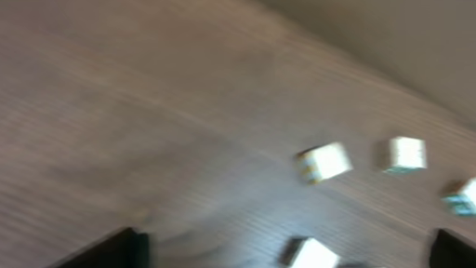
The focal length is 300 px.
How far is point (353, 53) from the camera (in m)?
0.371
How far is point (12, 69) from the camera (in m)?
0.265
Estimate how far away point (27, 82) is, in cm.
26.5
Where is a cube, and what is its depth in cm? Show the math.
Pixel: (323, 161)
Edges: (318, 147), (330, 177)
Size in pixels = √((330 - 318)² + (177 - 147)²) = 32 px
Actual size ≈ 2.9 cm
Depth = focal length × actual size / size in pixels = 300 × 2.9 / 32 = 27.2 cm
